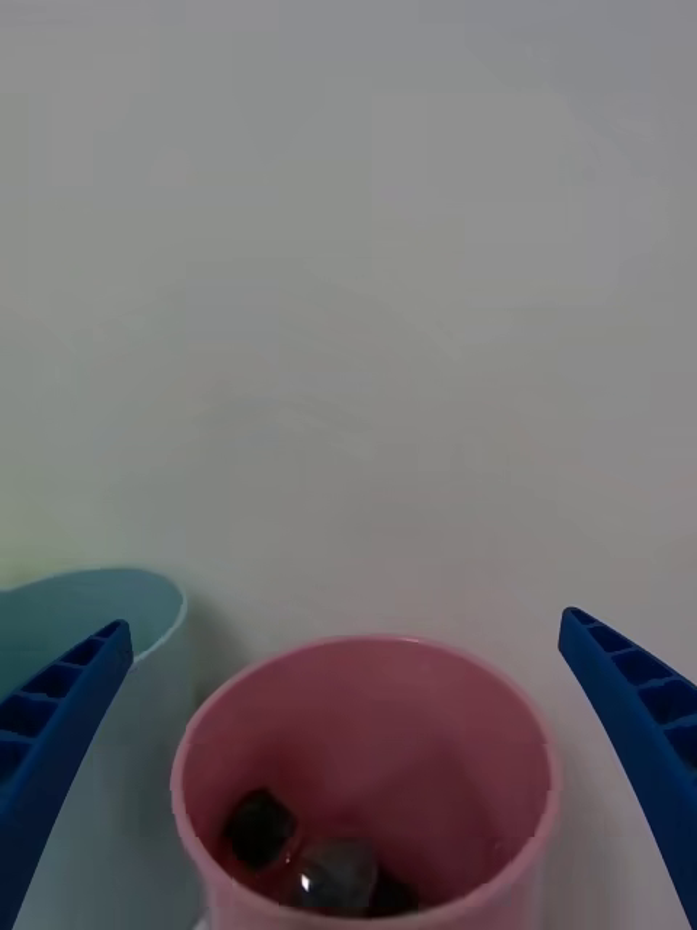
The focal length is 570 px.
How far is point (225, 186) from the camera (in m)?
0.33
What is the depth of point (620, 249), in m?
0.25
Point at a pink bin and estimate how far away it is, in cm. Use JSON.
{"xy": [363, 770], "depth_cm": 33.3}
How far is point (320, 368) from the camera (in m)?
0.33
